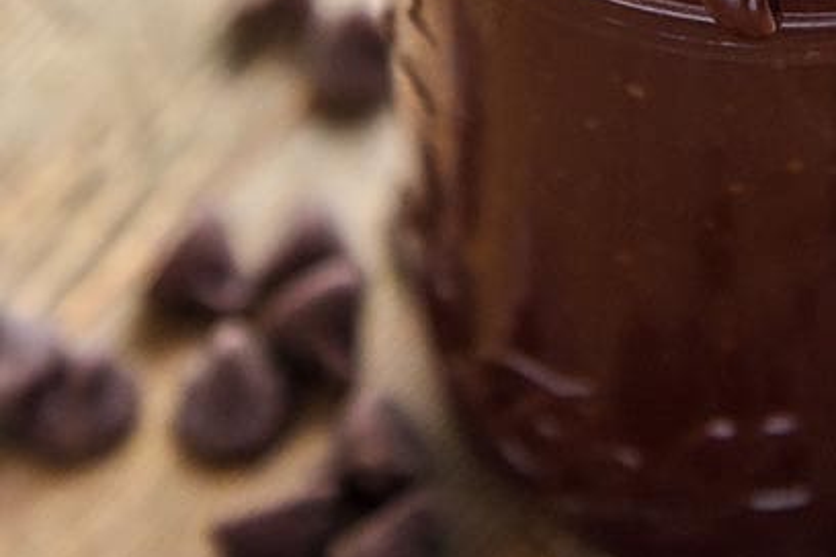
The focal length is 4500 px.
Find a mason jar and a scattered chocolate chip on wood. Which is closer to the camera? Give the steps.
Mason jar: at (810, 21), depth ≈ 32.3 cm
Scattered chocolate chip on wood: at (232, 398), depth ≈ 38.4 cm
Compare the depths: 32.3 < 38.4
Closer: mason jar
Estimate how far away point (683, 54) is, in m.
0.33
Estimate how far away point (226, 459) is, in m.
0.39
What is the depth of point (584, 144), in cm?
34.3
